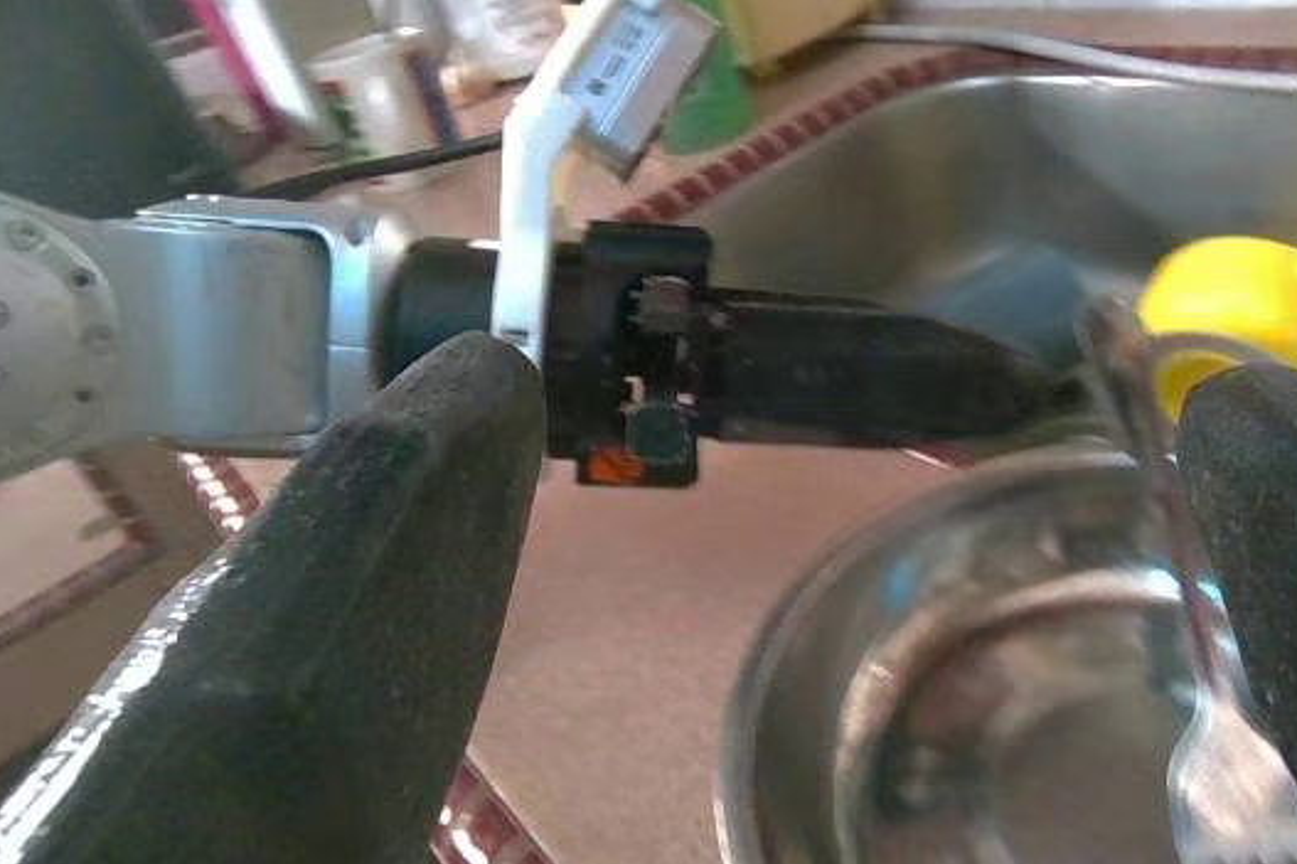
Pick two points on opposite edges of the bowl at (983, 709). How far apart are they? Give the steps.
Real span ≈ 9.9 cm
Edges: (726, 735), (1191, 689)
Apparent span = √((1191 - 726)² + (735 - 689)²) = 467 px
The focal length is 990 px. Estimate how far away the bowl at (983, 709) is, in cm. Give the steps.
Distance = focal length · real span / apparent span = 990 · 9.9 / 467 = 21.0 cm
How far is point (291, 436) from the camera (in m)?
0.214
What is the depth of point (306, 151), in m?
0.815
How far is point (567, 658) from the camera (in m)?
0.262
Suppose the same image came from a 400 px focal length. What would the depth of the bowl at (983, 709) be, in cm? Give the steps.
Distance = focal length · real span / apparent span = 400 · 9.9 / 467 = 8.5 cm
